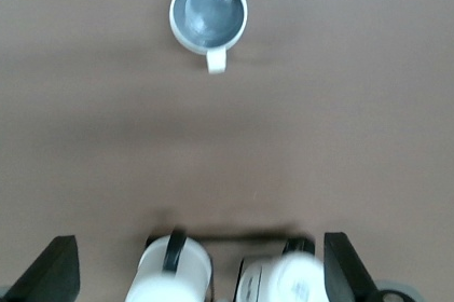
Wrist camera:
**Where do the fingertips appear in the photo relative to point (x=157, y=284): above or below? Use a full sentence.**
In the photo, the fingertips are above point (x=157, y=284).

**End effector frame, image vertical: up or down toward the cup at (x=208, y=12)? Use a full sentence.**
In my own camera frame, to point at the cup at (x=208, y=12) I have to go up.

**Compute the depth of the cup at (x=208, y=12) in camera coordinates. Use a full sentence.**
The depth at the cup at (x=208, y=12) is 20.8 inches.

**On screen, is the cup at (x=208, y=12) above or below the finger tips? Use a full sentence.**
The cup at (x=208, y=12) appears above the finger tips in the photo.

